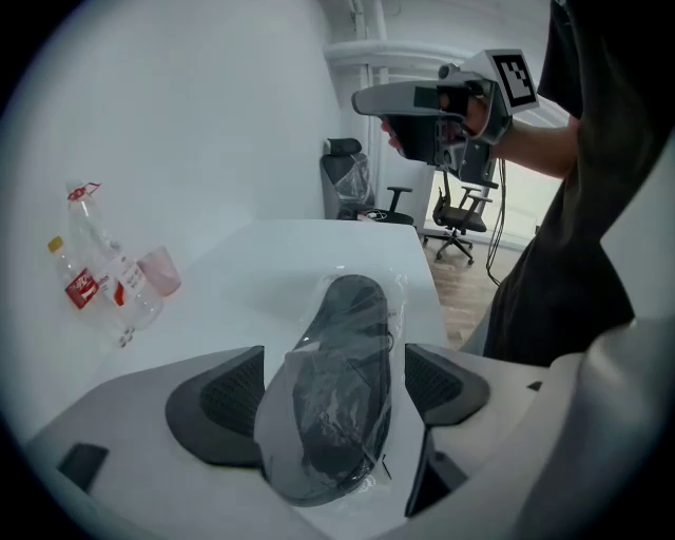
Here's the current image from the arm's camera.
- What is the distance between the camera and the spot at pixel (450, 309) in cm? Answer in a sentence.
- The camera sees the spot at pixel (450, 309) at a depth of 107.1 centimeters.
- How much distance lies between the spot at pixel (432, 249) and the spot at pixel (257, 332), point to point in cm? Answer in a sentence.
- The vector from the spot at pixel (432, 249) to the spot at pixel (257, 332) has a length of 202.8 centimeters.
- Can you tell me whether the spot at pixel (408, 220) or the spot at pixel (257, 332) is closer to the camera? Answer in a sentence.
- Of the spot at pixel (408, 220) and the spot at pixel (257, 332), the one in front from the camera's view is the spot at pixel (257, 332).
